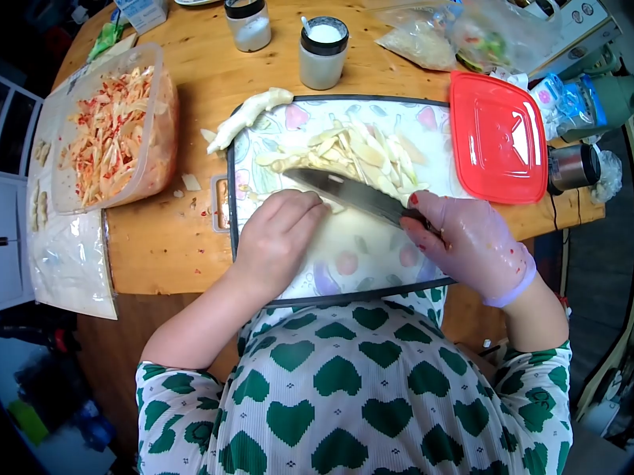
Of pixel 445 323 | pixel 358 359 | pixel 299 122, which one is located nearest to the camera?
pixel 358 359

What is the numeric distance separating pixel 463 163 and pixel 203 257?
410 mm

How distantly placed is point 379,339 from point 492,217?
18.6cm

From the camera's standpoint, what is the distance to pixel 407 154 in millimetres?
308

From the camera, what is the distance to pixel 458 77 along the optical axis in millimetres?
283

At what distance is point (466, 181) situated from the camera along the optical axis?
1.034 feet

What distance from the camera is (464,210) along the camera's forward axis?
0.181m

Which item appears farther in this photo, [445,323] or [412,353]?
[445,323]

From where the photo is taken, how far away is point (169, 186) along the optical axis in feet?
1.036

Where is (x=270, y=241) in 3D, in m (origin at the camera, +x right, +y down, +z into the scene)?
(-0.044, 0.004, 0.226)

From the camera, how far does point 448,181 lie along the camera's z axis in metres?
0.321

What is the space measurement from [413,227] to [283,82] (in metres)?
0.290

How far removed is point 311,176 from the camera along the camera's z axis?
0.290 metres

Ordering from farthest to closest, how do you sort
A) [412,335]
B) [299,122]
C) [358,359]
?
[299,122]
[412,335]
[358,359]

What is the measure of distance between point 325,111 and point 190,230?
25.6 cm

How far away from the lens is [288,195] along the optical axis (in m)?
0.248

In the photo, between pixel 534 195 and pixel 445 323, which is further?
pixel 445 323

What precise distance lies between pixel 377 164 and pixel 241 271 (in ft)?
0.675

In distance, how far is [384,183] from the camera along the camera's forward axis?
0.984ft

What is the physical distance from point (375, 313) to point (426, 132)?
0.902ft

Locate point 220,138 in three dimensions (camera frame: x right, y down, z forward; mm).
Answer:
(-127, -126, 282)

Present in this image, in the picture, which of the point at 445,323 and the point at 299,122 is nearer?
the point at 299,122

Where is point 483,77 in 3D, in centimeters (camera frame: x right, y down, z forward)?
(28.5, -27.7, 28.2)
